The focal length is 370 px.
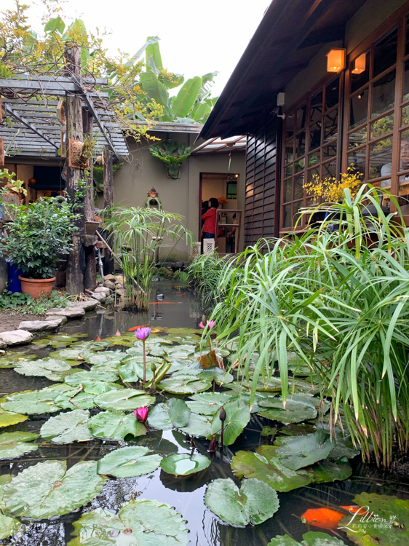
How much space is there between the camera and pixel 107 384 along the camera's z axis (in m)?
1.84

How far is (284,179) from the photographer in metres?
5.04

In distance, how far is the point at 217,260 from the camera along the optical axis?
4684mm

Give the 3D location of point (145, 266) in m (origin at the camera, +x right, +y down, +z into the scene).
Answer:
(-0.63, -0.07, 3.95)

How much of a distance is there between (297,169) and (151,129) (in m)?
4.49

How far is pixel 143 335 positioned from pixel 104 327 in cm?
168

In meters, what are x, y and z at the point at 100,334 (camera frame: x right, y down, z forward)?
(-0.86, 0.51, 3.05)

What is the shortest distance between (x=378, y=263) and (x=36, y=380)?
1811 millimetres

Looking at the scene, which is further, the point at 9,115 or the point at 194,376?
the point at 9,115

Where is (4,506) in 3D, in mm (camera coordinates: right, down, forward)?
(-536, 623, 979)

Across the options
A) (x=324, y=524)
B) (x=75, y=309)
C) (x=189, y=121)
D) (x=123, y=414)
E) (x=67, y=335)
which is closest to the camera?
(x=324, y=524)

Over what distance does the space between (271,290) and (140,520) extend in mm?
699

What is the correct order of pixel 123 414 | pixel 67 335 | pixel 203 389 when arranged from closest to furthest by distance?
pixel 123 414 → pixel 203 389 → pixel 67 335

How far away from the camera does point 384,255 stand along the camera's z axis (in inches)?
42.2

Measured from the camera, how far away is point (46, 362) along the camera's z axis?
2152 millimetres

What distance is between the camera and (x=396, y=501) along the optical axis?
1.02m

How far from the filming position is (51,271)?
3.95 m

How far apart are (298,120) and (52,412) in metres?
4.38

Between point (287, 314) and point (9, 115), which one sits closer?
point (287, 314)

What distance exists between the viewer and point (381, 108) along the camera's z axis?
282cm

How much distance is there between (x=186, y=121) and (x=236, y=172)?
67.6 inches

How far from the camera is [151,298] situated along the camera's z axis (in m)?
5.14

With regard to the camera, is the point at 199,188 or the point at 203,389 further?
the point at 199,188
